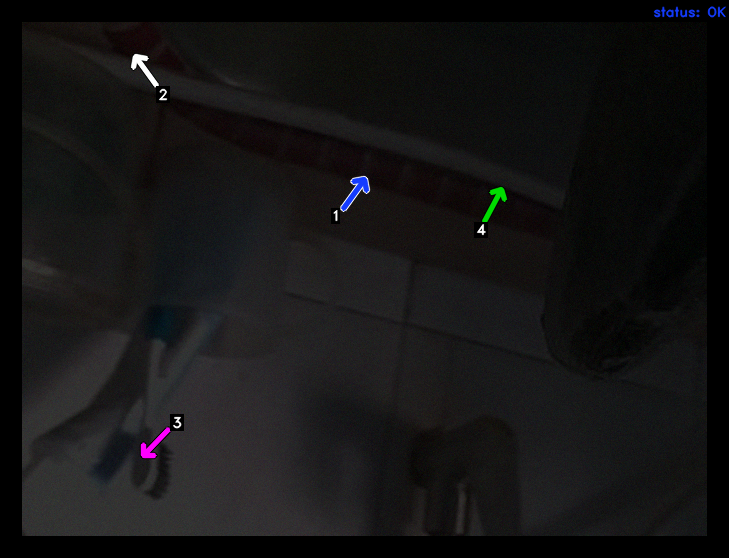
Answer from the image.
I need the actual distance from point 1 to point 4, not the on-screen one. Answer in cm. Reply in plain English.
Best guess: 6.4 cm.
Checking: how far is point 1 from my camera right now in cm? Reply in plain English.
39.7 cm or so.
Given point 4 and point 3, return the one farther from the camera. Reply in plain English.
It would be point 4.
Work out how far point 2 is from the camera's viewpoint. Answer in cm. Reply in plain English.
33.4 cm from the camera.
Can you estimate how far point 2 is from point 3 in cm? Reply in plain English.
I get 15.4 cm.
